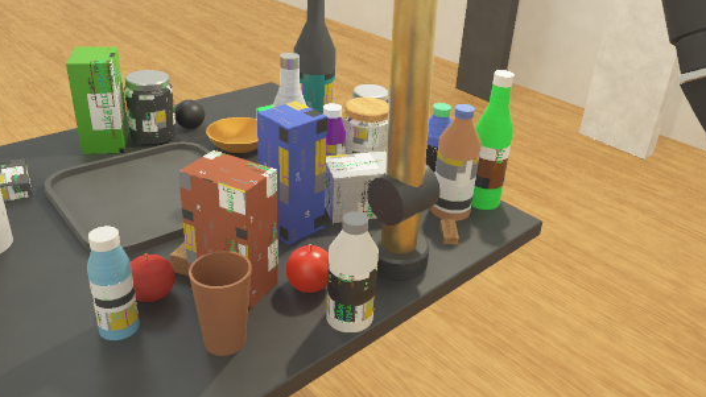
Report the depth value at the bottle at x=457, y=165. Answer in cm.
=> Approx. 95.8 cm.
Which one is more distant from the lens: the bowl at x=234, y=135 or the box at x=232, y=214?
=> The bowl.
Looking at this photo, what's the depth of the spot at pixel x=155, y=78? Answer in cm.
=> Approx. 114.6 cm.
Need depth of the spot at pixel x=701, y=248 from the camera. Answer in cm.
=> Approx. 217.2 cm.
